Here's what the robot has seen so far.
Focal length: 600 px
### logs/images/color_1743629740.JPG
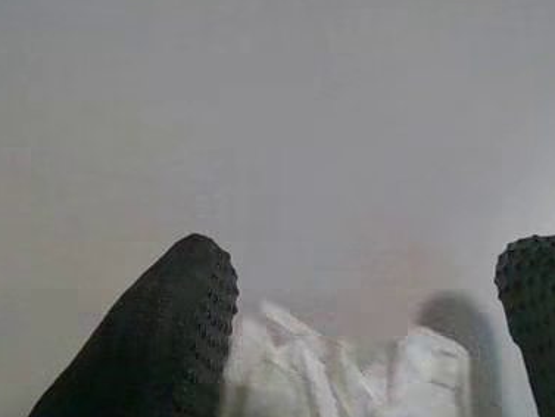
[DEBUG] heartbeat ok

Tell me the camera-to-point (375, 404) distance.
It's 3.7 inches away.

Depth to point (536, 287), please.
About 3.4 inches.

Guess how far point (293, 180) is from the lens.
Its depth is about 5.5 inches.

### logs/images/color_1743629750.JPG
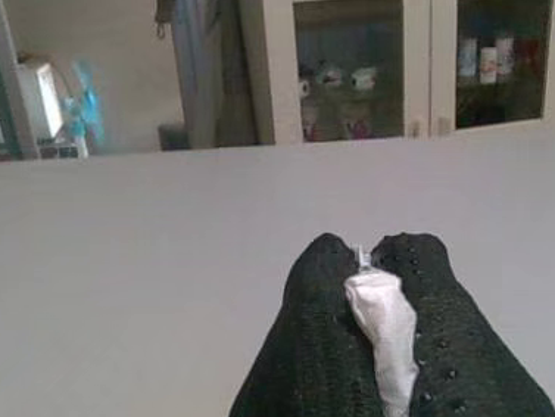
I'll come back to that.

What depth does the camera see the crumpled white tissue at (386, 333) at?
2.7 inches or so.

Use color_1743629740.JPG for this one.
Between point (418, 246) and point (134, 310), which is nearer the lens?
Point (134, 310), it seems.

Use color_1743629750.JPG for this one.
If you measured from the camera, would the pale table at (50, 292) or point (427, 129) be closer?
Should be the pale table at (50, 292).

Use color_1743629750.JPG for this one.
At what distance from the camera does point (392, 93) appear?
About 45.6 inches from the camera.

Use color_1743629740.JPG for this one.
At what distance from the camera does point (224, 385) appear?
3.9 inches.

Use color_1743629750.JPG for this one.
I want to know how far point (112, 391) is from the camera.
About 9.3 inches from the camera.

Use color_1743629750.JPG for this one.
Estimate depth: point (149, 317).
I'd say 11.2 inches.

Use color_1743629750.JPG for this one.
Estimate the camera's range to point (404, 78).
The camera is 44.2 inches from point (404, 78).

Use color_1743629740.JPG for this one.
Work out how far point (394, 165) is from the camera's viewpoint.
I'd estimate 5.6 inches.

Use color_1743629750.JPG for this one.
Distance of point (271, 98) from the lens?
About 43.1 inches.

